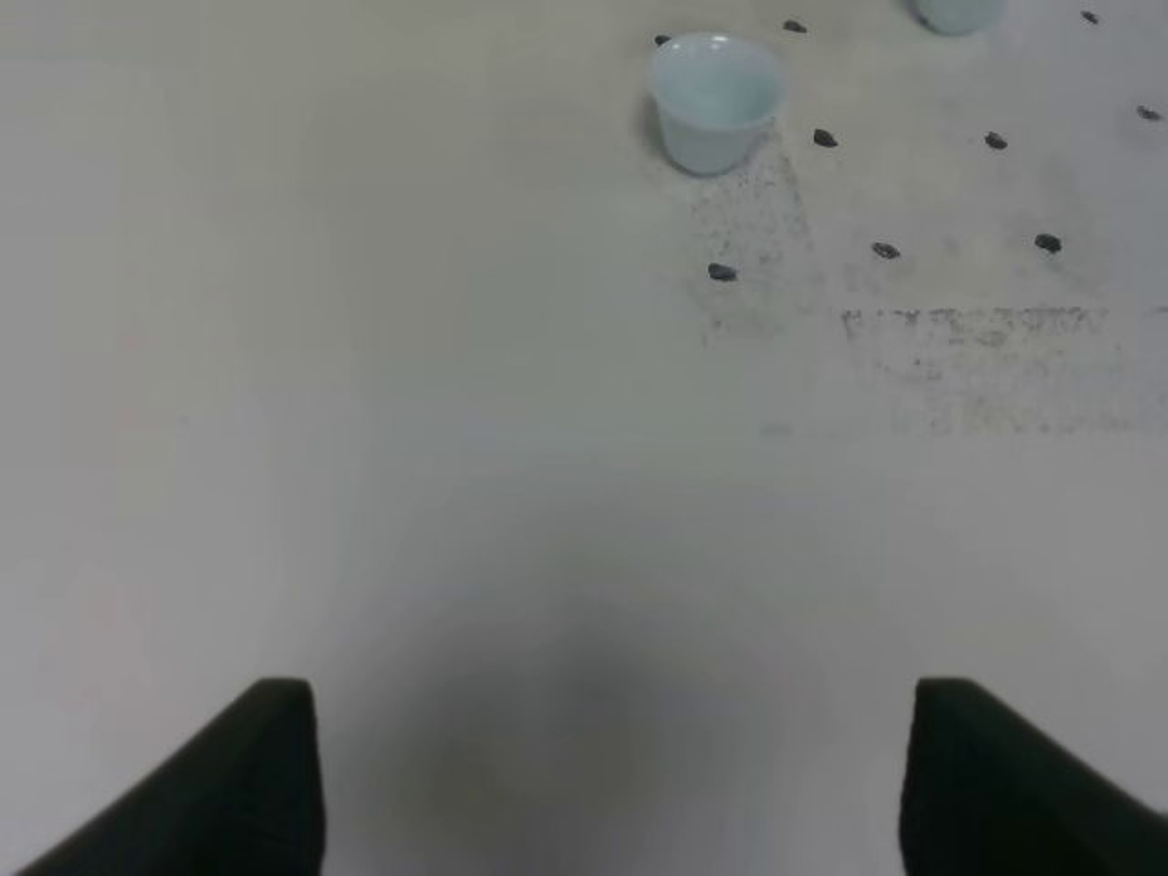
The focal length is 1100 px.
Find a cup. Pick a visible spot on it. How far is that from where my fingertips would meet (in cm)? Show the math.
Where the fingertips would meet: pixel (624, 713), depth ≈ 12.4 cm
Cup: pixel (716, 83), depth ≈ 47.2 cm
Ahead = object depth − fingertip depth = 47.2 − 12.4 = 34.8 cm
Right of the fingertips ≈ 4.8 cm
Down from the fingertips ≈ -18.3 cm
Distance = √(ahead² + right² + down²) = √(34.8² + 4.8² + (-18.3)²) = 39.6 cm
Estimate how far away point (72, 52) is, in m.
0.490
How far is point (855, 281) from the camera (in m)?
0.451
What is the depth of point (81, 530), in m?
0.360
